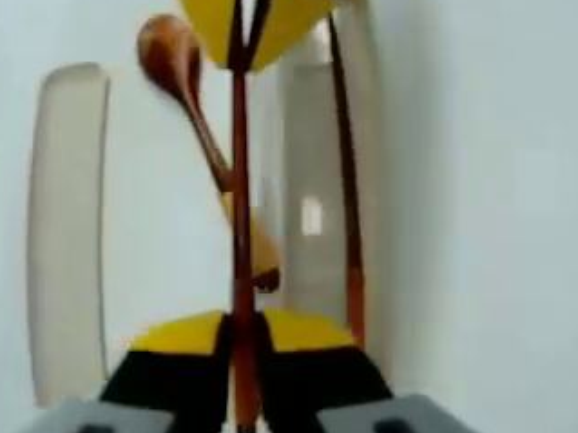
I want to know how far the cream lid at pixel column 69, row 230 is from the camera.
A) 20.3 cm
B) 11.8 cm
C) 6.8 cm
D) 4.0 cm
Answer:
A) 20.3 cm
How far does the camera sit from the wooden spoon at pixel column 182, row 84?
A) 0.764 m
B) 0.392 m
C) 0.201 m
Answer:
C) 0.201 m
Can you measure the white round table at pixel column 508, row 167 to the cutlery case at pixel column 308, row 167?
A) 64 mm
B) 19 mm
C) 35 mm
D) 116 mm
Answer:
D) 116 mm
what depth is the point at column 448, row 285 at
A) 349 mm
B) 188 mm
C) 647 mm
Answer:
B) 188 mm
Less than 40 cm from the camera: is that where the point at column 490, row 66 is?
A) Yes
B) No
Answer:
A) Yes
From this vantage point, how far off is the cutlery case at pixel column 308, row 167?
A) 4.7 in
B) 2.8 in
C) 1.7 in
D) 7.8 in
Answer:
D) 7.8 in
